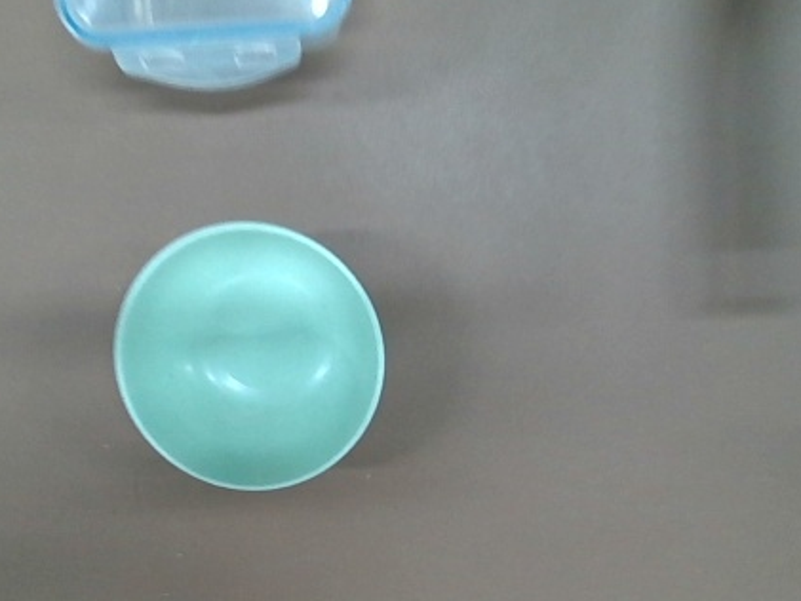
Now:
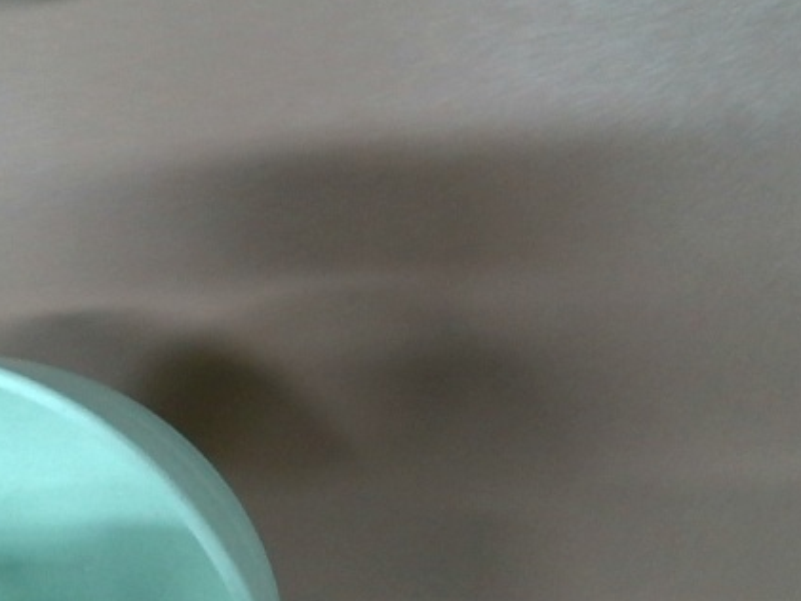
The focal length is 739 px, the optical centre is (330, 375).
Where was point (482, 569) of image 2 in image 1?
[396, 392]
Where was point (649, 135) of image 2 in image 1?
[468, 195]
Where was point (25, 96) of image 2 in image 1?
[189, 156]
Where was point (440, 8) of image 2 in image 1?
[387, 138]
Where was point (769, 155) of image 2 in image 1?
[512, 205]
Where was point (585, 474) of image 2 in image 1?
[443, 342]
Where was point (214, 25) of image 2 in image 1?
[287, 134]
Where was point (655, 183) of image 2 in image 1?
[470, 214]
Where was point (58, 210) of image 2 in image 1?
[198, 211]
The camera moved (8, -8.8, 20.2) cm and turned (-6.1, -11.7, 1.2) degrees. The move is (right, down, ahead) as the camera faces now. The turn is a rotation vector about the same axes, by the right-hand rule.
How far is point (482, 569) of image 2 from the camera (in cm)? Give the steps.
Same point in image 1: (396, 392)
Lens distortion: small
Without the rotation = (396, 392) rotated by (6.1, 11.7, -1.2) degrees = (553, 309)
Disparity in y = 309 - 569 = -260 px
Pixels from centre = 309 - 375 = -66 px
Depth = (focal length × move down - pixels from centre × move ahead) / disparity = (739 × (-8.8) - (-66) × 20.2) / (-260) = (-6503.2 - (-1333.2)) / (-260) = -5170 / (-260) = 19.9 cm
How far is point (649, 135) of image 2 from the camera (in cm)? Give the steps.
Same point in image 1: (468, 195)
Lens distortion: small
Without the rotation = (468, 195) rotated by (6.1, 11.7, -1.2) degrees = (636, 90)
Disparity in y = 90 - 135 = -45 px
Pixels from centre = 90 - 375 = -285 px
Depth = (focal length × move down - pixels from centre × move ahead) / disparity = (739 × (-8.8) - (-285) × 20.2) / (-45) = (-6503.2 - (-5757)) / (-45) = -746.2 / (-45) = 16.6 cm
